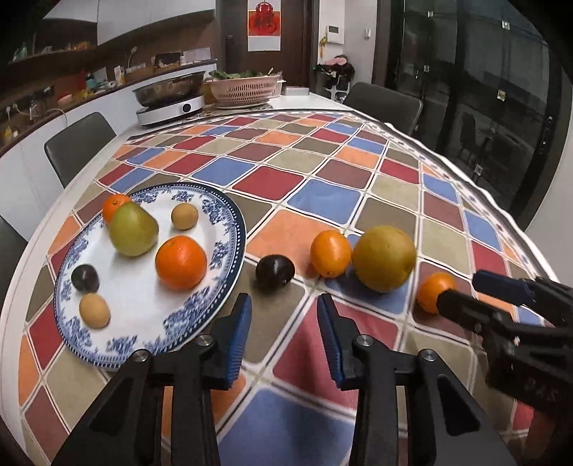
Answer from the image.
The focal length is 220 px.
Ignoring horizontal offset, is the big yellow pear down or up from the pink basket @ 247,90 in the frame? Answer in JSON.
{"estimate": "down"}
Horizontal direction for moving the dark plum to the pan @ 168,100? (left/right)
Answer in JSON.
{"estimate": "left"}
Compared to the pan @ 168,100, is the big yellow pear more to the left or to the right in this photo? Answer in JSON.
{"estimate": "right"}
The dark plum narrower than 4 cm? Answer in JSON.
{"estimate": true}
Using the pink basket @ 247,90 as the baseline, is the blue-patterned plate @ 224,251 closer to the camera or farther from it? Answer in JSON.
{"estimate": "closer"}
